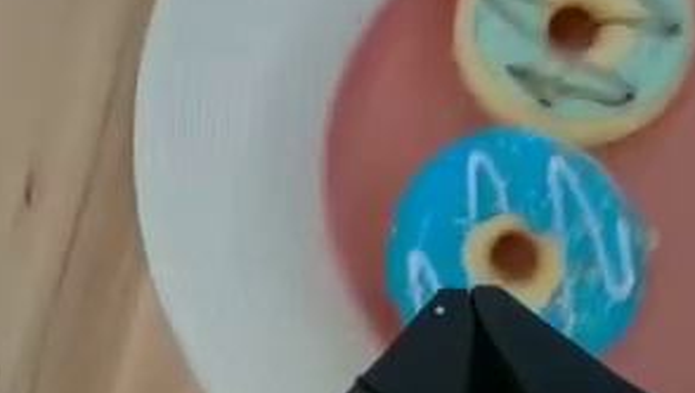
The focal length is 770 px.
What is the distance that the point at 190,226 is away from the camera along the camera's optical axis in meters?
0.30

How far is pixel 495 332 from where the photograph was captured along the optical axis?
8.8cm

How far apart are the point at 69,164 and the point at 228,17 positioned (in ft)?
0.29

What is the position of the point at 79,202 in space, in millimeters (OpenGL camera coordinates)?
(-107, -2, -315)

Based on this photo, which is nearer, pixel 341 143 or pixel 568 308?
pixel 568 308

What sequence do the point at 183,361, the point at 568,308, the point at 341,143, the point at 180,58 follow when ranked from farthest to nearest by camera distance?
the point at 180,58 > the point at 183,361 > the point at 341,143 > the point at 568,308

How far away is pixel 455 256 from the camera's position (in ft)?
0.79

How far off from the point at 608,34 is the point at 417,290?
4.13 inches

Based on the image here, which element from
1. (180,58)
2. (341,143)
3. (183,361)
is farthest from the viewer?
(180,58)

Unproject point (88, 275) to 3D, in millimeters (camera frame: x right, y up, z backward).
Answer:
(-101, -31, -308)

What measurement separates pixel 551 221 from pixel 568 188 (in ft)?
0.04

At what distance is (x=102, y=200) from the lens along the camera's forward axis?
1.027 feet

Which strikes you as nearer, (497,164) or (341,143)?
(497,164)

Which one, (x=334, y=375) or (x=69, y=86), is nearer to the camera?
(x=334, y=375)

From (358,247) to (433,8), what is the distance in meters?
0.09

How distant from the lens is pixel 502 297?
0.10 meters

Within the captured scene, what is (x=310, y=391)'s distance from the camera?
27.9 cm

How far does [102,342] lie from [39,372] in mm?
28

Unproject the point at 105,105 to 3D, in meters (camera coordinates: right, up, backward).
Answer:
(-0.099, 0.037, -0.321)

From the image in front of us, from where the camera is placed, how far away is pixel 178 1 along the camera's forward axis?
1.053 ft

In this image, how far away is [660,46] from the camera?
242 mm

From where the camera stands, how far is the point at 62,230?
313 mm

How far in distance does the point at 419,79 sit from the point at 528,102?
0.147 feet
